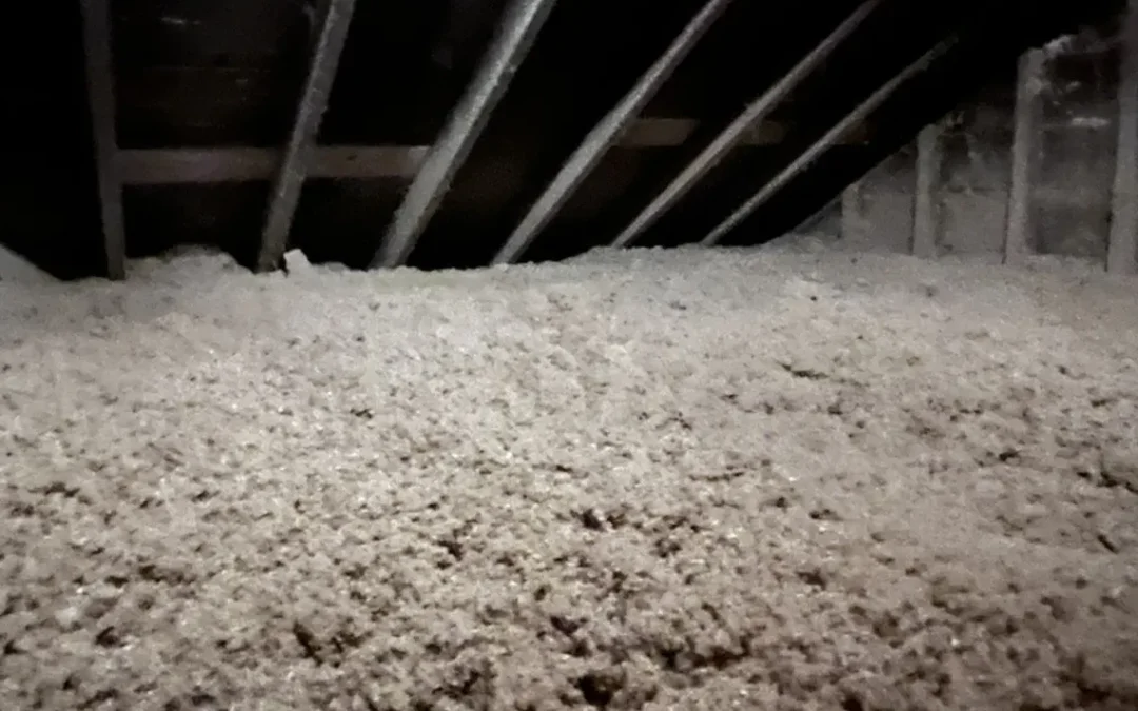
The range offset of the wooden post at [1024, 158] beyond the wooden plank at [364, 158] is 0.74 m.
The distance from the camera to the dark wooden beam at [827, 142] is 4.05 m.
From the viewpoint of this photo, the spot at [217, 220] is 3.51 m away.
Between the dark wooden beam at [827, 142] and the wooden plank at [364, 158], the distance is 1.61 m.
